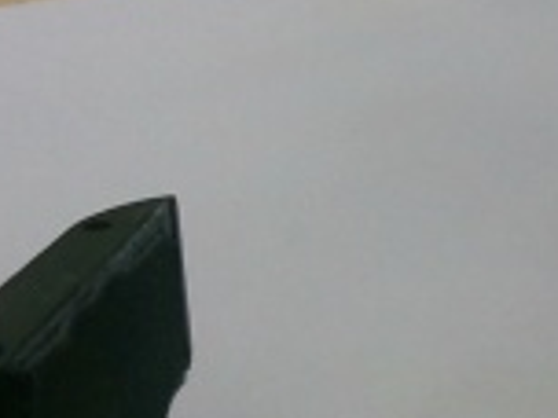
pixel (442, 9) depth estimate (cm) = 50.2
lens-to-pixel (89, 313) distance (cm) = 7.5
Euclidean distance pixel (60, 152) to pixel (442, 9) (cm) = 26.5
